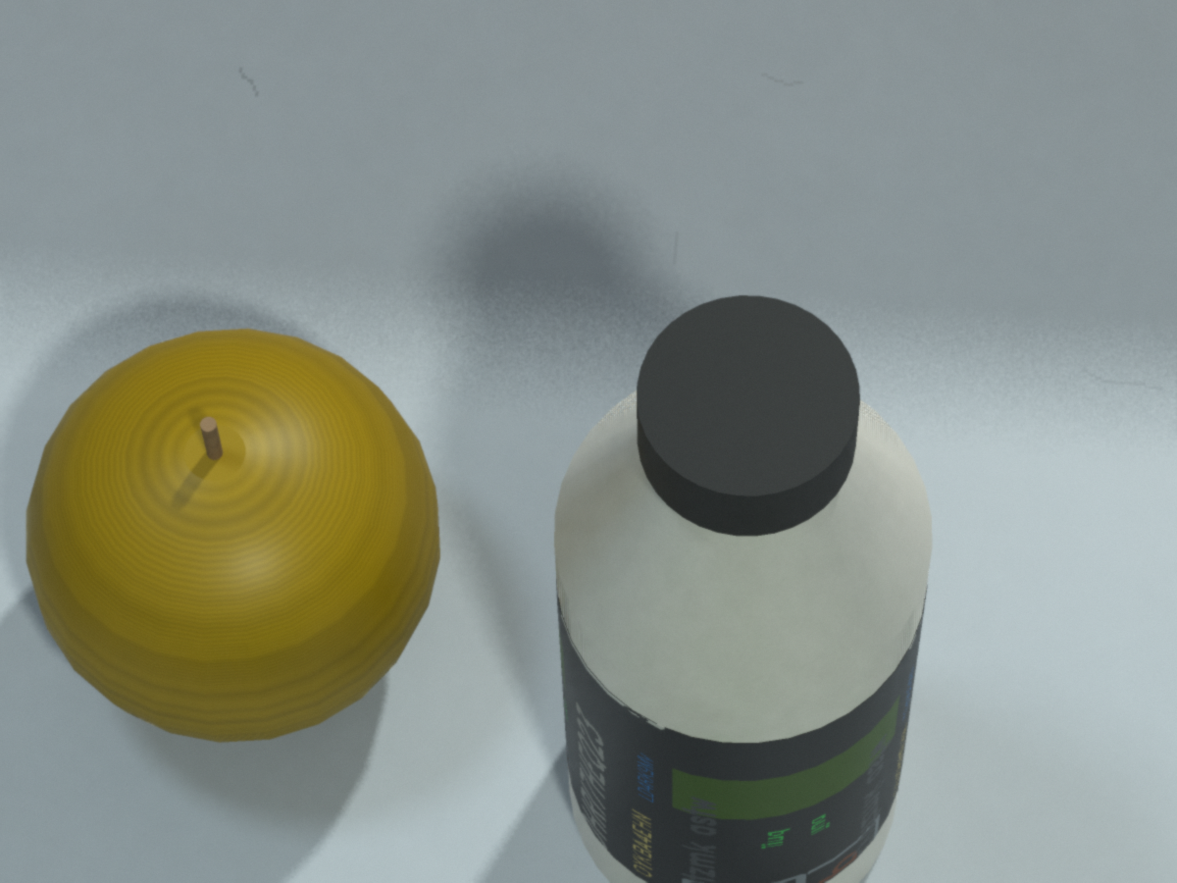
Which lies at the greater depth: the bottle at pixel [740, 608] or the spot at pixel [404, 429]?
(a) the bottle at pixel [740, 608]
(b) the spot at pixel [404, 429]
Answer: b
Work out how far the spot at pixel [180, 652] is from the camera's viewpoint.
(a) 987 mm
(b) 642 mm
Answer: b
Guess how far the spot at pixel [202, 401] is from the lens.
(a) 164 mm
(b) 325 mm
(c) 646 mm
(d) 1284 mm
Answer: c
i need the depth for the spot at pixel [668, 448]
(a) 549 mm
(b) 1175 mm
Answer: a
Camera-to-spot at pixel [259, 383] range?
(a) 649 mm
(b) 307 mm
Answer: a
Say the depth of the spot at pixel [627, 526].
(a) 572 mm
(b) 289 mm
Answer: a
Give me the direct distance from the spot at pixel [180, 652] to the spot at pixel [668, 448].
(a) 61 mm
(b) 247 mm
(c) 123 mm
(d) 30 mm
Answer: c
